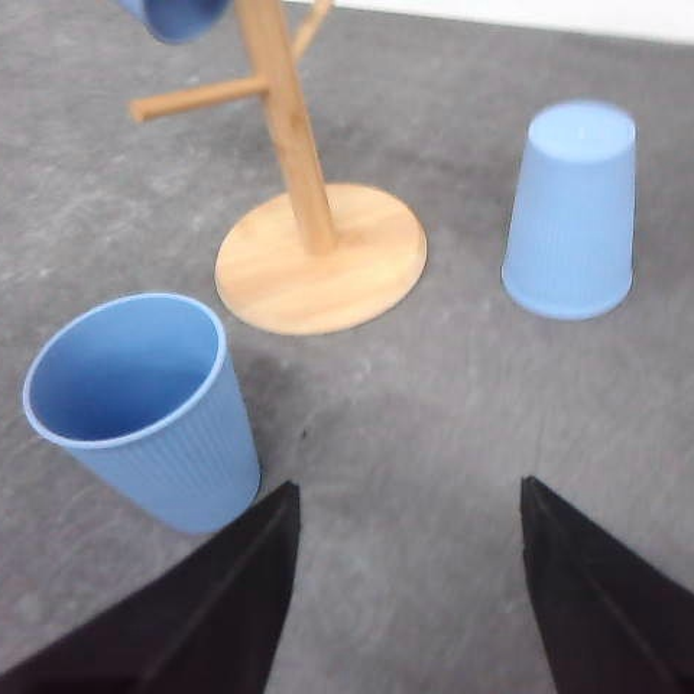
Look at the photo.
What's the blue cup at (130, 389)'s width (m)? Just about 0.082 m.
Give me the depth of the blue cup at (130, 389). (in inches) It's 13.0 in away.
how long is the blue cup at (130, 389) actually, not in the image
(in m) It comes to about 0.115 m.
